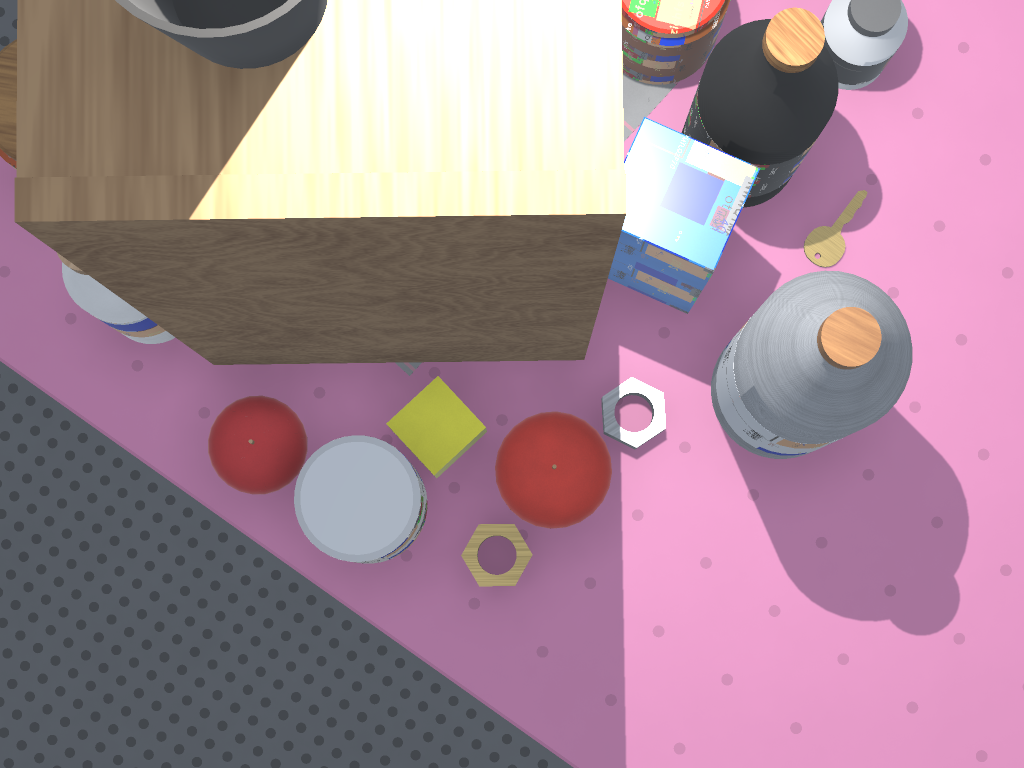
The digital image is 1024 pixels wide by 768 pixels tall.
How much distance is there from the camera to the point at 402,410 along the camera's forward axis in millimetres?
1402

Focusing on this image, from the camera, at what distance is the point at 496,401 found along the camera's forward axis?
144.6 cm

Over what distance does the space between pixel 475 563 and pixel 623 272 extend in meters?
0.202

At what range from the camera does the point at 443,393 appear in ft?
4.604

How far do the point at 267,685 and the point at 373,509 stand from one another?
36.04 inches

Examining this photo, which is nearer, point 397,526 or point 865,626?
point 397,526

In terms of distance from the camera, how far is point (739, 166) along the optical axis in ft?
4.130

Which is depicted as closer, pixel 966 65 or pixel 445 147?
pixel 445 147

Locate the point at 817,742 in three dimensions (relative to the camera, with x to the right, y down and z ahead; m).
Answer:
(0.191, 0.224, 1.427)

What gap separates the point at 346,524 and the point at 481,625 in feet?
0.483

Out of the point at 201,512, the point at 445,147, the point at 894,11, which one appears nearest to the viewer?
the point at 445,147

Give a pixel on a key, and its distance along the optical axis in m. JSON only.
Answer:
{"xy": [831, 236], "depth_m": 1.451}

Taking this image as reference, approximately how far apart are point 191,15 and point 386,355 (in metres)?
0.539

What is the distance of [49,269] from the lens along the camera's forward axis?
4.772 ft

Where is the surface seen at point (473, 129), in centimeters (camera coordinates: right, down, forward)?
(-1.5, -9.8, 88.0)

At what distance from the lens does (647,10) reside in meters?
1.334

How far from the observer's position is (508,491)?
1390 mm

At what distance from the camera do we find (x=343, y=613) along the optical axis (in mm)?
2212
